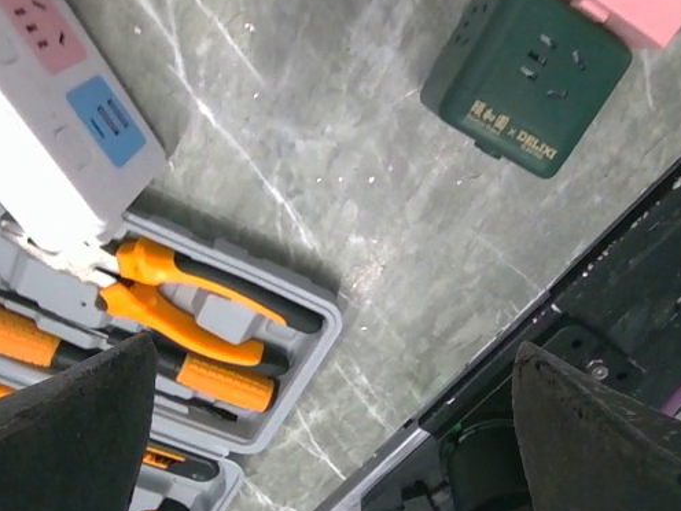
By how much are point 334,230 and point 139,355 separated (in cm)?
18.8

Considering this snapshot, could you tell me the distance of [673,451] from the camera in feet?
0.257

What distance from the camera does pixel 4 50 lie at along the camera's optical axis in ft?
0.699

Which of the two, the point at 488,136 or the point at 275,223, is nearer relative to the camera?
the point at 488,136

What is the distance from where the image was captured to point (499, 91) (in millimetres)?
220

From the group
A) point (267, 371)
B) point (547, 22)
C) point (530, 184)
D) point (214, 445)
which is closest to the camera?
point (547, 22)

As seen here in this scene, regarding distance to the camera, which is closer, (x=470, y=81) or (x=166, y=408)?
(x=470, y=81)

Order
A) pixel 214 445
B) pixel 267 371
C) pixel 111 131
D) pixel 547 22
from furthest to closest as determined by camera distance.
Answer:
pixel 214 445, pixel 267 371, pixel 111 131, pixel 547 22

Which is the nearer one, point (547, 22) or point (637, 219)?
point (547, 22)

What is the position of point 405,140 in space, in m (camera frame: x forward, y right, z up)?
(0.291, 0.032, 0.056)

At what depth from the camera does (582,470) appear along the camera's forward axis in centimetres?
9.9

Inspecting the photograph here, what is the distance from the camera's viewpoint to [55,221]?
22.5cm

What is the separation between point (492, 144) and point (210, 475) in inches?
10.51

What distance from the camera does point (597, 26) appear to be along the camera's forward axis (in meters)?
0.213

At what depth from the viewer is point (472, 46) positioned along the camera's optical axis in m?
0.221

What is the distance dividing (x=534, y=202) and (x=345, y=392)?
160mm

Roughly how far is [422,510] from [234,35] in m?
0.321

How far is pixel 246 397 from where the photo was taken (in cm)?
33.4

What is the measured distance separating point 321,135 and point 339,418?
0.182 metres

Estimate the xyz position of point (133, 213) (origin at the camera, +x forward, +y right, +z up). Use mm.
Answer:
(286, -98, 20)

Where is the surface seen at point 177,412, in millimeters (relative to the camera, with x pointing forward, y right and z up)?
(345, -95, -92)

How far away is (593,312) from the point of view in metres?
0.334

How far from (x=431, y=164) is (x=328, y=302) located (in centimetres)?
8.8
